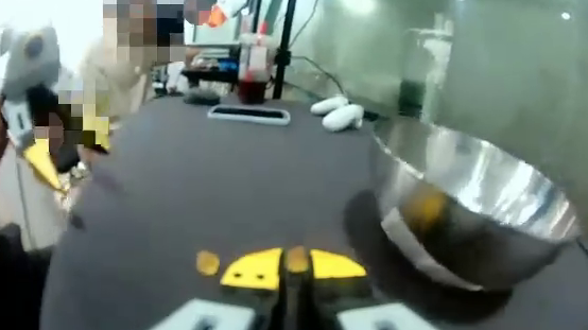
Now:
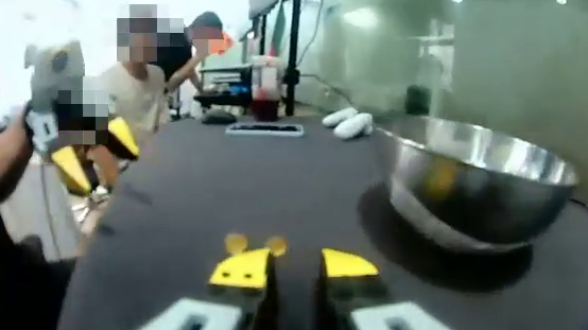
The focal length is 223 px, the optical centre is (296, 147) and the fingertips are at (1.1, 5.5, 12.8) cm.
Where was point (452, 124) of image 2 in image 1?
[454, 136]
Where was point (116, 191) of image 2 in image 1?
[93, 174]
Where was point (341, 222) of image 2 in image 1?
[324, 223]
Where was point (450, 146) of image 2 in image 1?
[449, 168]
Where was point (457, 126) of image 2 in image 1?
[460, 139]
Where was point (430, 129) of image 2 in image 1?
[431, 144]
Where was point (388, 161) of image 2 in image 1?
[382, 179]
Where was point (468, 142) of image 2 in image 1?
[468, 159]
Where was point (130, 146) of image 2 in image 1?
[102, 138]
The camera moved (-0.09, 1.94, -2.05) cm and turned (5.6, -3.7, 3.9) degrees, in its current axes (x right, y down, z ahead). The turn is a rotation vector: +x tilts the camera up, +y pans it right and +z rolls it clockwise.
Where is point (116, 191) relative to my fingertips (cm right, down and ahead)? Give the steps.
Same point in image 1: (93, 174)
Lens distortion: too large to triangulate
Estimated depth ~ 19.5 cm
Right of the camera ~ -21.3 cm
Down from the camera ~ 5.2 cm
Offset = (right, down, depth) - fingertips = (-21.3, 5.2, 19.5) - (1.1, 5.5, 12.8) = (-22.4, -0.3, 6.7) cm
Between the fingers? no
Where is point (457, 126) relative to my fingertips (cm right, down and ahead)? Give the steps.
Same point in image 1: (460, 139)
Lens distortion: too large to triangulate
Estimated depth ~ 21.9 cm
Right of the camera ~ 19.6 cm
Down from the camera ~ -2.6 cm
Offset = (right, down, depth) - fingertips = (19.6, -2.6, 21.9) - (1.1, 5.5, 12.8) = (18.5, -8.1, 9.1) cm
Between the fingers? no
